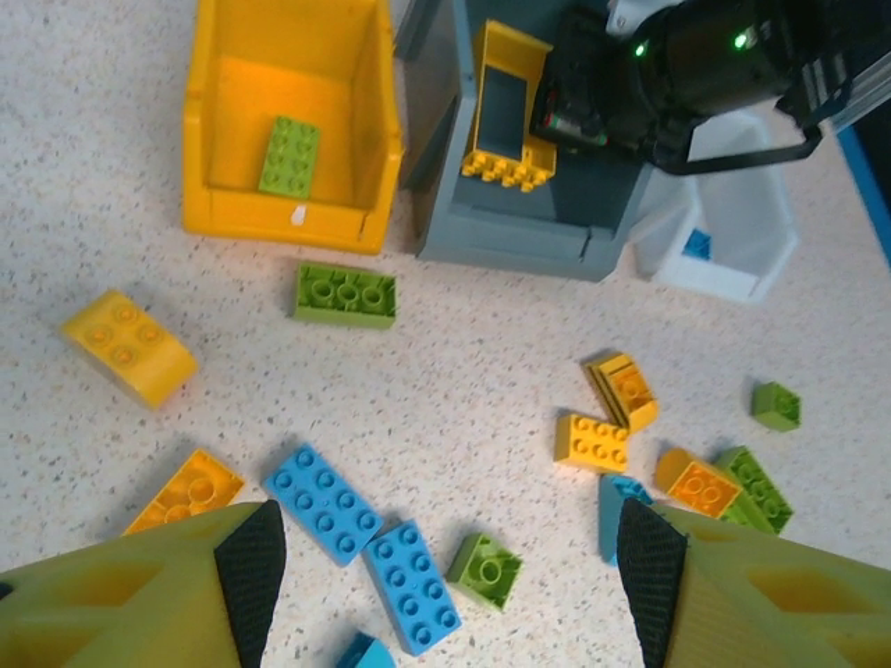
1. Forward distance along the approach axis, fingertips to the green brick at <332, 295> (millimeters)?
247 millimeters.
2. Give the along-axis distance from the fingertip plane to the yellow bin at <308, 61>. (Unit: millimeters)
386 millimeters.
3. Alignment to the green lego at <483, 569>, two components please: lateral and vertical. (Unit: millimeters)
Correction is 19 millimeters to the right and 197 millimeters down.
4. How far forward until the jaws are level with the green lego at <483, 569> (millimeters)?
It's 154 millimeters.
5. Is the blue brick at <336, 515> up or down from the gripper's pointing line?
To aim directly at the blue brick at <336, 515>, the end effector must shift, in its own frame, down.
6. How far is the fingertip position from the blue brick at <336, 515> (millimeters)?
Roughly 220 millimeters.
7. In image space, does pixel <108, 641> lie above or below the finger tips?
In the 2D image, pixel <108, 641> is below the finger tips.
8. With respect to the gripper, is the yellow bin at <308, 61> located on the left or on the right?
I'd say left.
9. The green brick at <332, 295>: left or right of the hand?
Left.
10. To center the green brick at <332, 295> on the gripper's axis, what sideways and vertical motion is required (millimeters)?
To center the green brick at <332, 295> on the tool axis, the gripper moves 77 millimeters to the left and 62 millimeters down.
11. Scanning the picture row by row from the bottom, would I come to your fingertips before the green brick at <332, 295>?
Yes.
